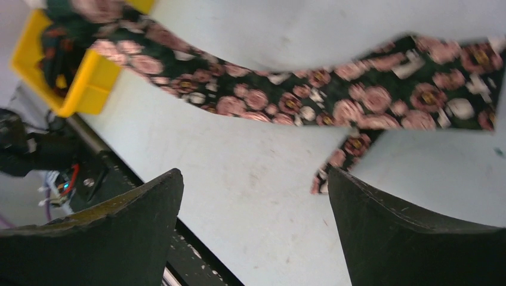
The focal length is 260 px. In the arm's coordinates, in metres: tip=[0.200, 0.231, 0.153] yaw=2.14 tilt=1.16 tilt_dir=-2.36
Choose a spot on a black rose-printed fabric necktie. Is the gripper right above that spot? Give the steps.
Black rose-printed fabric necktie: pixel (422, 86)
Spot straight below the gripper: (313, 186)
Gap right in the image ≈ 0.106 m
Gap up in the image ≈ 0.078 m
Image right, in the arm's axes = (cos(yaw), sin(yaw)) = (cos(2.14), sin(2.14)) = (-0.539, 0.842)
Image up, in the arm's axes = (-sin(yaw), cos(yaw)) = (-0.842, -0.539)
Move = gap right * image right + gap up * image up = 0.106 * (-0.539, 0.842) + 0.078 * (-0.842, -0.539) = (-0.123, 0.047) m
Goal = tip + move = (0.200, 0.231) + (-0.123, 0.047) = (0.077, 0.278) m
Length of the move = sqrt((-0.123)^2 + 0.047^2) = 0.132 m
Lined up (within 0.02 m)? 0.132 >= 0.02, so no
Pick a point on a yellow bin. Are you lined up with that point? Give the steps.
Yellow bin: pixel (97, 74)
Spot straight below the gripper: (313, 186)
Gap right in the image ≈ -0.322 m
Gap up in the image ≈ 0.185 m
Image right, in the arm's axes = (cos(yaw), sin(yaw)) = (cos(2.14), sin(2.14)) = (-0.539, 0.842)
Image up, in the arm's axes = (-sin(yaw), cos(yaw)) = (-0.842, -0.539)
Move = gap right * image right + gap up * image up = -0.322 * (-0.539, 0.842) + 0.185 * (-0.842, -0.539) = (0.018, -0.371) m
Goal = tip + move = (0.200, 0.231) + (0.018, -0.371) = (0.218, -0.140) m
Length of the move = sqrt(0.018^2 + (-0.371)^2) = 0.371 m
Lined up (within 0.02 m)? 0.371 >= 0.02, so no
